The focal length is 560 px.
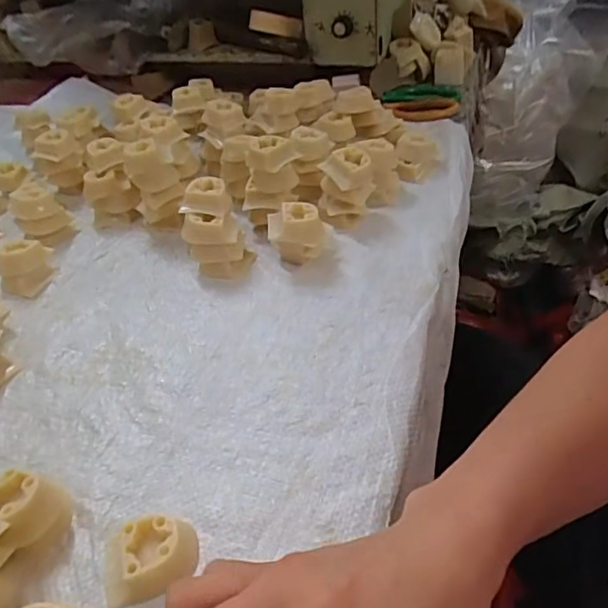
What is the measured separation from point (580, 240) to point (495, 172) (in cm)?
27.7

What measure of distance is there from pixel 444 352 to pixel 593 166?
1125mm

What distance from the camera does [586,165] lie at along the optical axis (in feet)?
4.373

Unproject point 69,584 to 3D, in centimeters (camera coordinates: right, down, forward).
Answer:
(-11.8, 14.1, 28.0)

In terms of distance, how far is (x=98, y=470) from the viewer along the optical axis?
328 mm

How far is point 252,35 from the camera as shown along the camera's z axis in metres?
0.787

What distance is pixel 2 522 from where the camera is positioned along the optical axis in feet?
0.885

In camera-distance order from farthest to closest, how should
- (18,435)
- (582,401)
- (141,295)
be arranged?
1. (141,295)
2. (18,435)
3. (582,401)

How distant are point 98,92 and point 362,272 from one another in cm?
53.4

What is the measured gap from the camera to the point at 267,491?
12.23 inches

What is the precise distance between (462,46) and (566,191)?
0.648 m

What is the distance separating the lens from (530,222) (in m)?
1.197

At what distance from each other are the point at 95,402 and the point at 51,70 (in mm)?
765

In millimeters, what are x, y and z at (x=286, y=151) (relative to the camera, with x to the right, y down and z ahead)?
(-15, -134, 487)

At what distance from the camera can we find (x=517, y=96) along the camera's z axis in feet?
3.884

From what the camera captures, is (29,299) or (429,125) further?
(429,125)

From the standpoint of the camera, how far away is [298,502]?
11.96 inches

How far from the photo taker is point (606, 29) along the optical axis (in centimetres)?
135.4

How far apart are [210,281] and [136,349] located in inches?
3.60

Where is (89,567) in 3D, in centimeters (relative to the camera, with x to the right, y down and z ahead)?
(-11.0, 13.5, 28.4)

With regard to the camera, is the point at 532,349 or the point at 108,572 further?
the point at 532,349

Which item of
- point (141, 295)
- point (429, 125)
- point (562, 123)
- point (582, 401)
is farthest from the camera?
point (562, 123)

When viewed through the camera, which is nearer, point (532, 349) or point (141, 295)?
point (141, 295)
